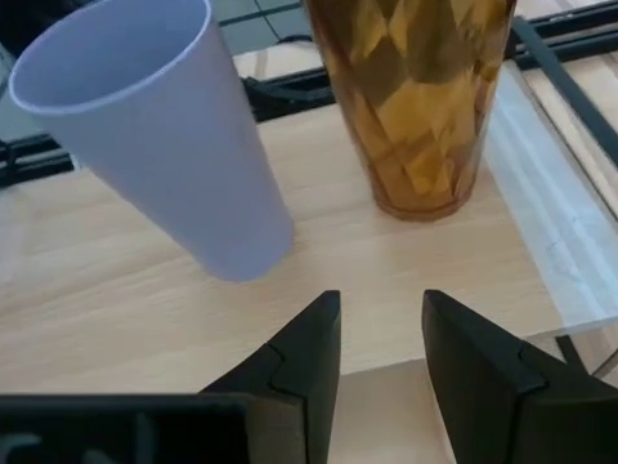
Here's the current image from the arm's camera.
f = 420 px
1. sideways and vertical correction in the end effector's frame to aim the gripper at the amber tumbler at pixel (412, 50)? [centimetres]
1.3 cm right and 6.5 cm up
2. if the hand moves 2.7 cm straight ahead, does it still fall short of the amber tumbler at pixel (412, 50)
yep
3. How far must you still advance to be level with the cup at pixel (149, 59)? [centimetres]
10.2 cm
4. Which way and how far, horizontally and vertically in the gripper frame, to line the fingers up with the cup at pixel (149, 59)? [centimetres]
9.8 cm left and 6.4 cm up
